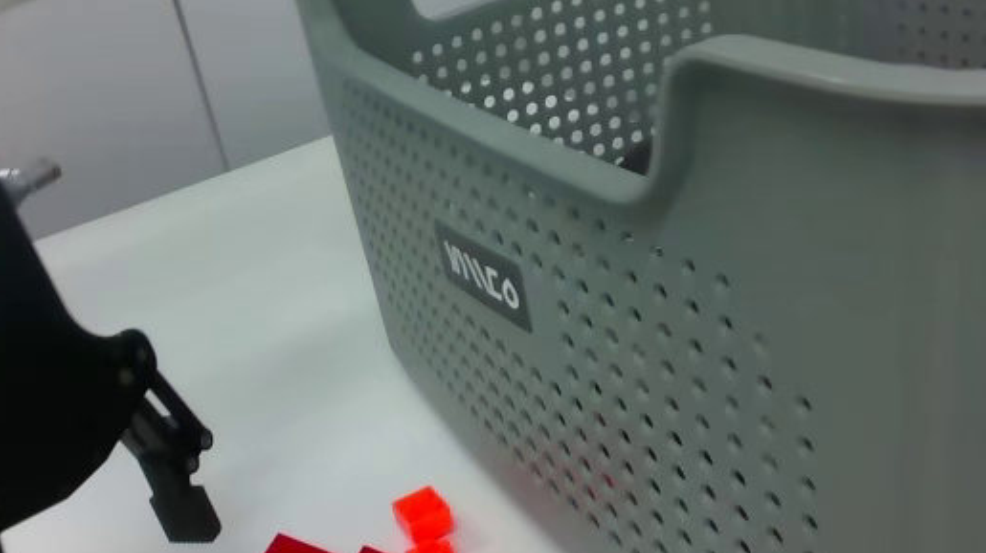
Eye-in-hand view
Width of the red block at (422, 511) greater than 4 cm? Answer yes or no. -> no
